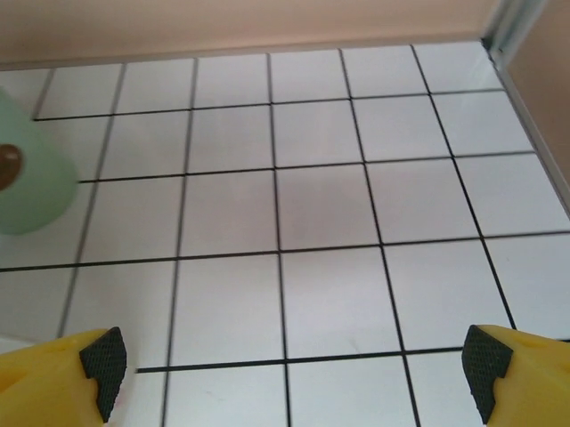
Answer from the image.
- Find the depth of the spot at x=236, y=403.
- roughly 28.1 cm
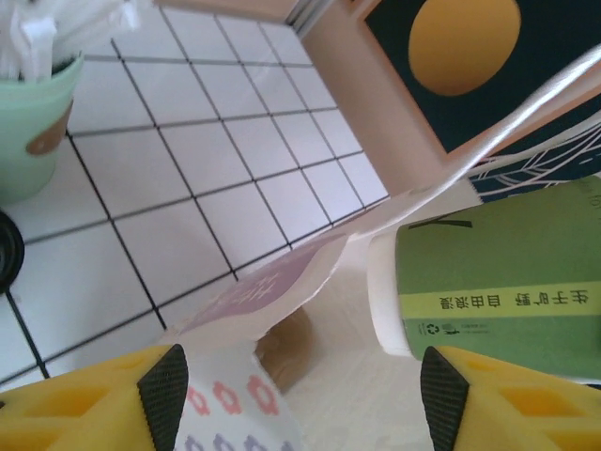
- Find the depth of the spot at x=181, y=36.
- roughly 54.4 cm
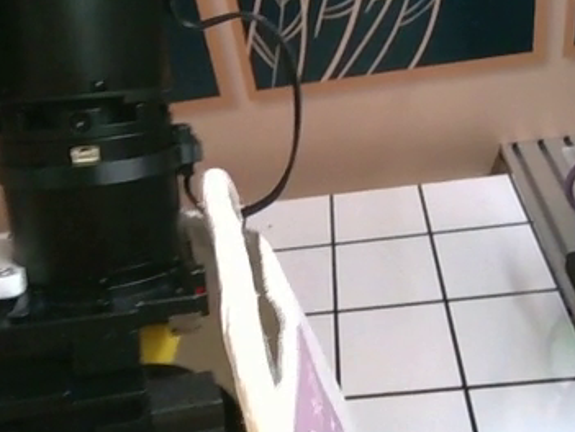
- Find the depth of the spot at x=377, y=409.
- roughly 50.2 cm
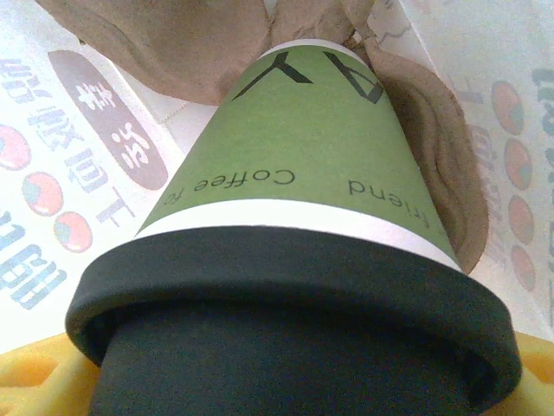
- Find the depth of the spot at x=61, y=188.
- roughly 21.3 cm
